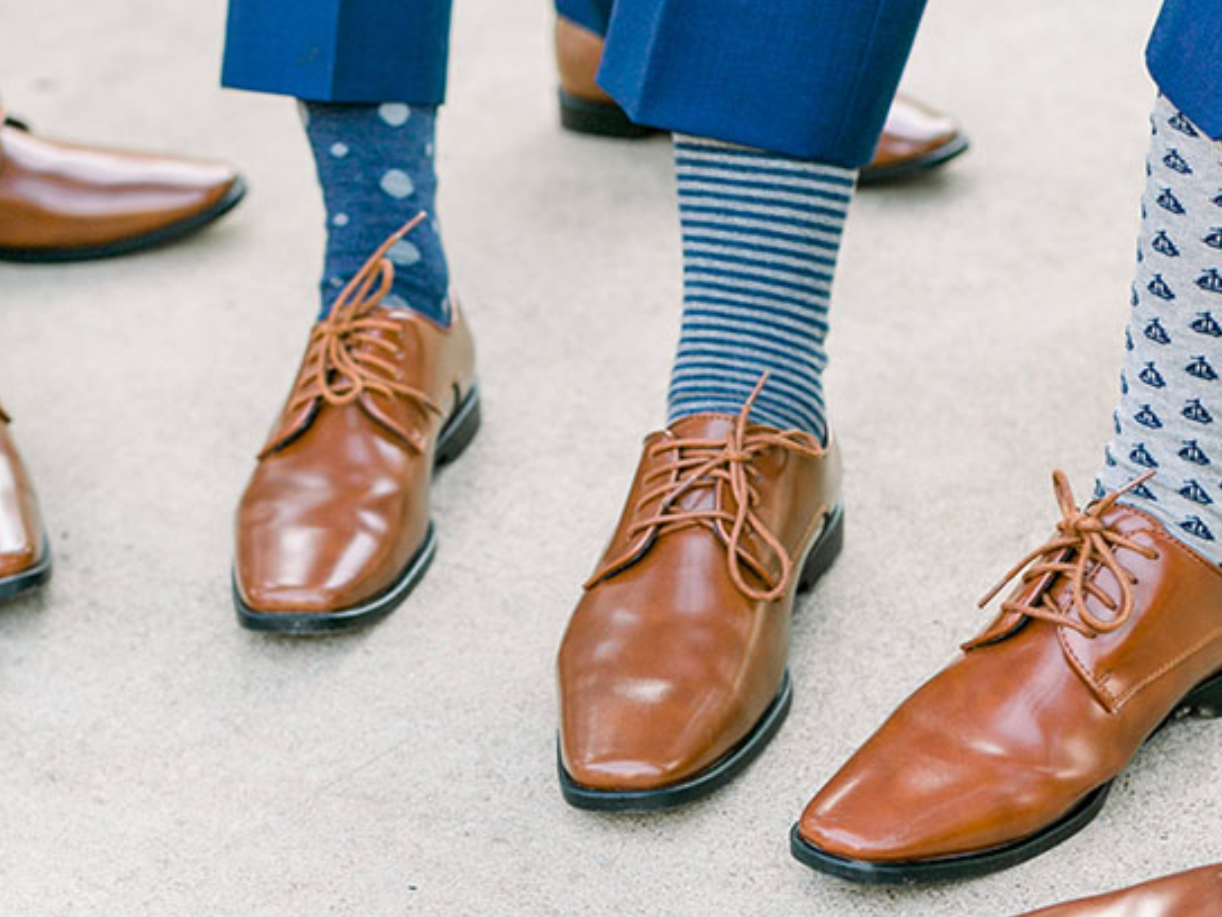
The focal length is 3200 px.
Between the patterned dress sock at (1220,338) and the blue and white striped sock at (755,284), what's the distance? Answer: About 21 centimetres
Find the depth of the blue and white striped sock at (755,284). Answer: About 129 centimetres
